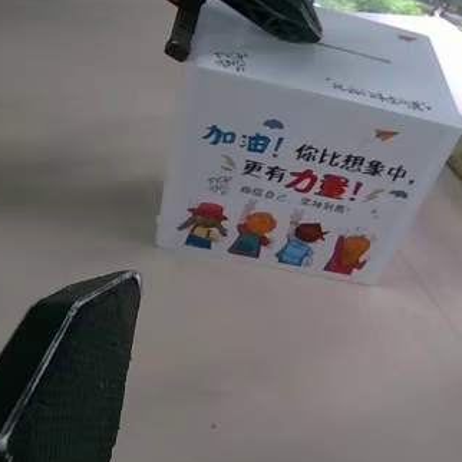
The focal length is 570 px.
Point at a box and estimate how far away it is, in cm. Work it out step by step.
Location: (307, 148)
Endpoints: (174, 115), (444, 164)
Apparent size = √((444 - 174)² + (164 - 115)²) = 274 px
Real size ≈ 17.4 cm
Depth = focal length × real size / apparent size = 570 × 17.4 / 274 = 36.2 cm
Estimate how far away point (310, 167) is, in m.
0.37
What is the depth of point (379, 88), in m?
0.36
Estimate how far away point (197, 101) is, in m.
0.34
